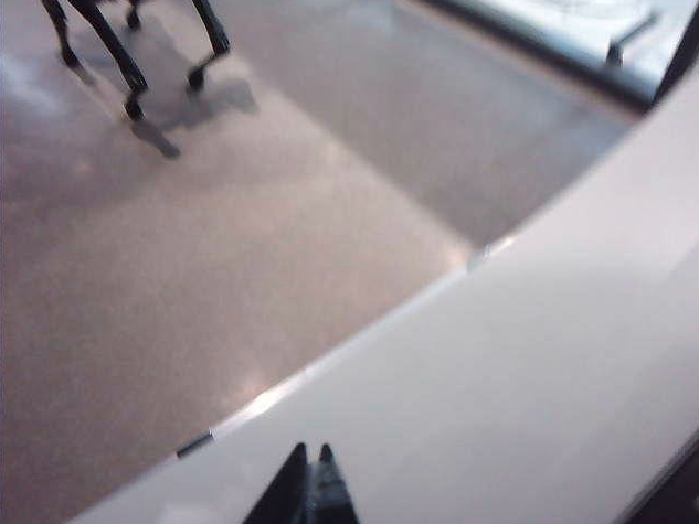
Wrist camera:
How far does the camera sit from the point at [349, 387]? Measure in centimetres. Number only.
24.7
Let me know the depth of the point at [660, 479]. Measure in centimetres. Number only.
19.5
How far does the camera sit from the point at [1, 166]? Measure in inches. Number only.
55.9
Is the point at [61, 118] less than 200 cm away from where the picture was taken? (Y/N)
Y
